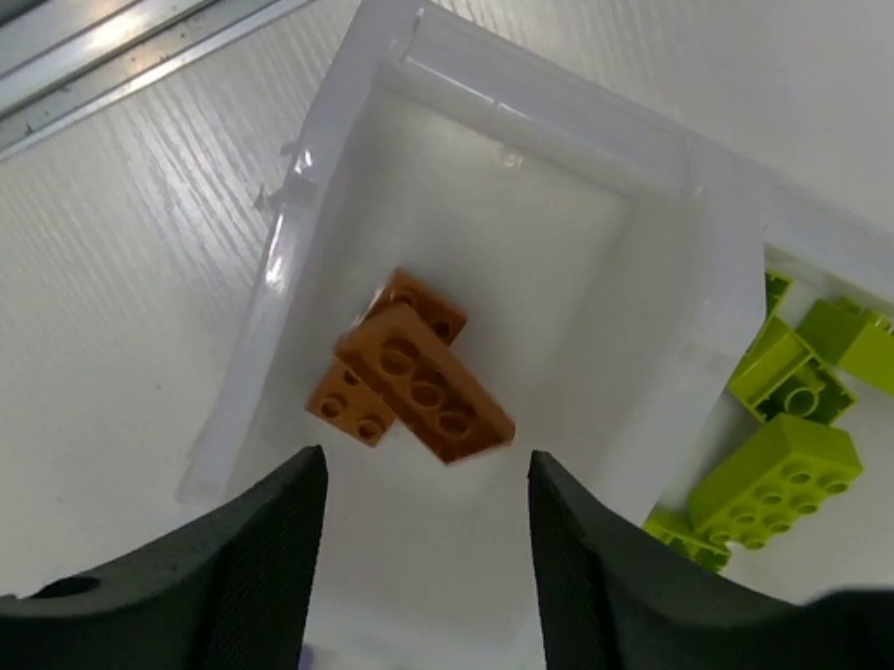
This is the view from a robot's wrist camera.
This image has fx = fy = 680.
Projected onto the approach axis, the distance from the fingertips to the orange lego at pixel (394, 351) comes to 76 mm.
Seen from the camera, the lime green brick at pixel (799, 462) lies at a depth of 246 mm.
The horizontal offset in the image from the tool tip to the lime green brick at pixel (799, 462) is 132 mm to the right.
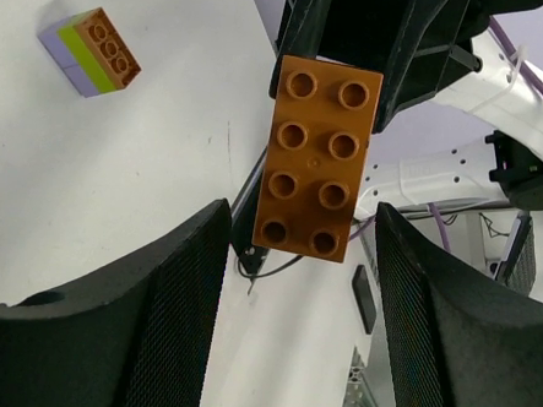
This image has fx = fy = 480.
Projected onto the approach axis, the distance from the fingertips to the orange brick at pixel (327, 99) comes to 21 mm.
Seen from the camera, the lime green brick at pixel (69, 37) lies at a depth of 392 mm.
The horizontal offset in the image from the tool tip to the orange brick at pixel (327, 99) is 8 mm to the right.
